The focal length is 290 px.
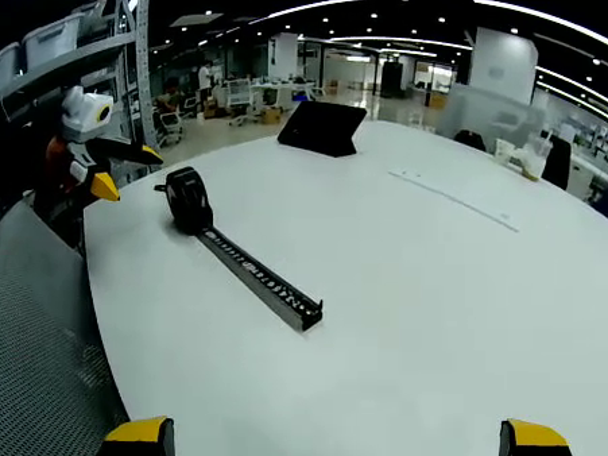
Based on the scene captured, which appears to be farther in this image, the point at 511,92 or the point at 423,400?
the point at 511,92

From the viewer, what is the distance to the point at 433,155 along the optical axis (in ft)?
2.232

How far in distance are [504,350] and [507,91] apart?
497.3 cm

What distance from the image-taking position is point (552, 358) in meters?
0.175

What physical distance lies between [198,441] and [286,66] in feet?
21.013

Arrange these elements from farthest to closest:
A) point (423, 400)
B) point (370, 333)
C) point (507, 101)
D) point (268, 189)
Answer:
1. point (507, 101)
2. point (268, 189)
3. point (370, 333)
4. point (423, 400)

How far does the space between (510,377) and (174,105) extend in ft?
17.904

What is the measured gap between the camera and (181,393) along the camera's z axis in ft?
0.600

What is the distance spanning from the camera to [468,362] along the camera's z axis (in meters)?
0.190

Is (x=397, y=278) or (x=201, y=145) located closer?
(x=397, y=278)

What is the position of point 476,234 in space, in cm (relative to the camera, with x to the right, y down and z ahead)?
(24.7, 0.0, 36.0)

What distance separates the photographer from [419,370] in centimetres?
19.1

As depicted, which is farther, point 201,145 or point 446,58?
point 446,58

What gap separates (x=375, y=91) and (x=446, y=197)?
597.9 cm

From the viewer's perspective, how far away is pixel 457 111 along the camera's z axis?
1066 millimetres

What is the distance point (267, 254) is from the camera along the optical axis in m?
0.330

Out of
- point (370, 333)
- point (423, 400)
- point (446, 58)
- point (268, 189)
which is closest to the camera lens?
point (423, 400)

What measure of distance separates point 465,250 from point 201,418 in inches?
13.71

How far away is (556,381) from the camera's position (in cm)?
15.4

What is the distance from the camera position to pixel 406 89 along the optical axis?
5.428 metres

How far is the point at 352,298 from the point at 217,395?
0.151 meters

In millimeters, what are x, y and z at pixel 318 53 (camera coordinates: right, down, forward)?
(194, -3932, 5512)

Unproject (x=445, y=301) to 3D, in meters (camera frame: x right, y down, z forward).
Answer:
(0.141, 0.070, 0.252)
